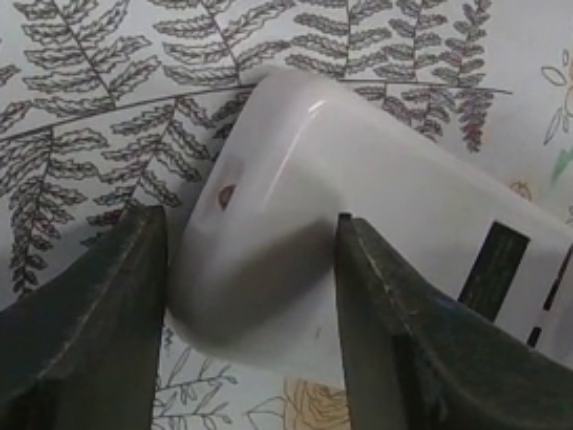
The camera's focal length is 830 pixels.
1. Give the depth of the point at 105,156 relative to the camera. I need it in cm. Digits only.
14.0
2. Give the depth of the point at 320,34 relative to the camera. I need it in cm. Digits only.
15.6
3. Give the depth of the point at 317,7 relative to the camera. I need it in cm. Digits only.
15.3
4. Give the depth of the point at 160,126 relative to the camera. I need it in cm. Digits only.
14.4
5. Give the depth of the point at 527,53 relative to the camera. I need it in cm. Digits only.
19.4
